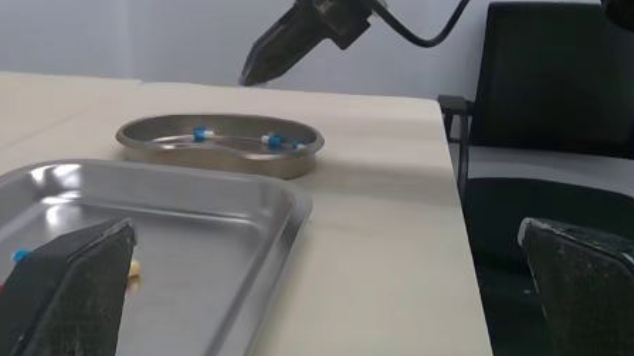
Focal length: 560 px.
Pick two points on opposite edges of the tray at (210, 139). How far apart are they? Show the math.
True size ≈ 17.0 cm
Endpoints: (120, 129), (317, 152)
Size in pixels = √((317 - 120)² + (152 - 129)²) = 198 px
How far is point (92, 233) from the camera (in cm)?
8.8
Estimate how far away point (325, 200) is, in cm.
41.6
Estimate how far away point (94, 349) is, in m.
0.080
